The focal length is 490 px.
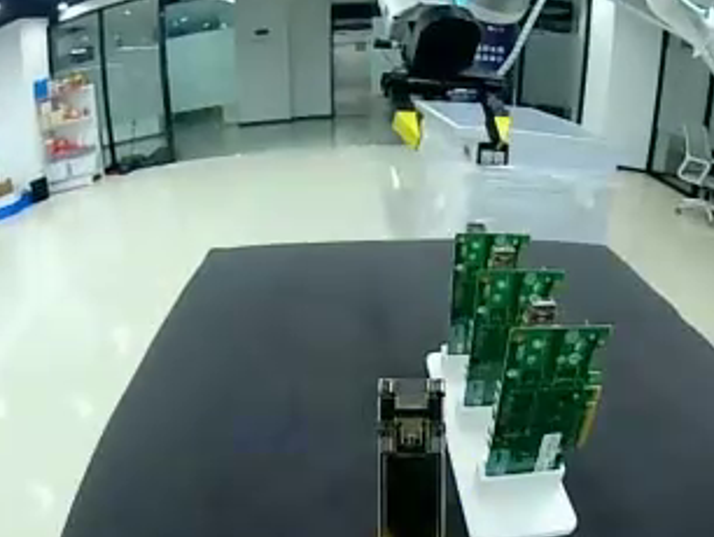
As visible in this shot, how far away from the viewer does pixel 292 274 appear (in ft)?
2.335

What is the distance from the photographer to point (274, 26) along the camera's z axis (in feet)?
18.260

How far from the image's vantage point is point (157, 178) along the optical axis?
5.228 metres

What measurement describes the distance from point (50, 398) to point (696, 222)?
523.7 cm

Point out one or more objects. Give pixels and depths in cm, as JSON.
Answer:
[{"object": "module", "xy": [409, 470], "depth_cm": 11.3}]

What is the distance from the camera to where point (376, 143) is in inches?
218.71

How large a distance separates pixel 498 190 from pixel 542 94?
3.483 metres

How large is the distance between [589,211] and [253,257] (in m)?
2.297

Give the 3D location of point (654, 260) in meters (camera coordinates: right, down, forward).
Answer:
(2.069, -0.155, 3.030)

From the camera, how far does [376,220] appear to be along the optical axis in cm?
344.5

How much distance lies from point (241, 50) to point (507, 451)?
6244mm

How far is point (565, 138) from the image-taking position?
238.2 centimetres

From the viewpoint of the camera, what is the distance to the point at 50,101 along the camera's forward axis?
16.237ft

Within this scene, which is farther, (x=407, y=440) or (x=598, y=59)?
(x=598, y=59)

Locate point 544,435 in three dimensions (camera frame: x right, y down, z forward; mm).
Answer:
(121, 105, 286)

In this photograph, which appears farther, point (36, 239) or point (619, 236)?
point (36, 239)

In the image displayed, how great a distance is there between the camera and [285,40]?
18.533 feet

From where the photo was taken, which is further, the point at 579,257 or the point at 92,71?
the point at 92,71
